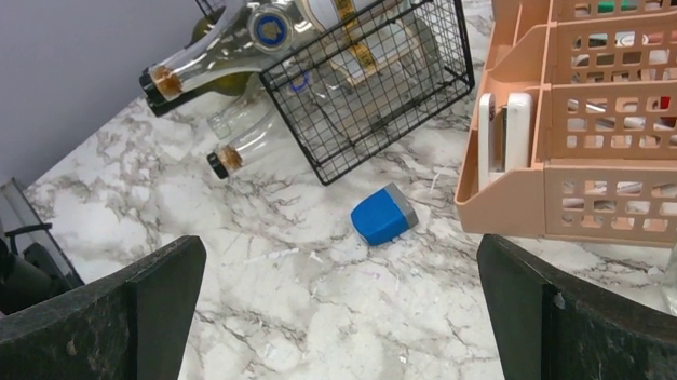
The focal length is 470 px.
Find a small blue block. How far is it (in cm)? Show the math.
Pixel: (383, 215)
Endpoints: (358, 231), (407, 201)
Size in the image = √((407 - 358)² + (231 - 201)²) = 57 px
Actual size ≈ 5.1 cm
Depth = focal length · actual size / size in the image = 470 · 5.1 / 57 = 42.1 cm
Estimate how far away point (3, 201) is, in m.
0.68
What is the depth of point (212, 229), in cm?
50.6
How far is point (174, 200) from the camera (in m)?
0.56
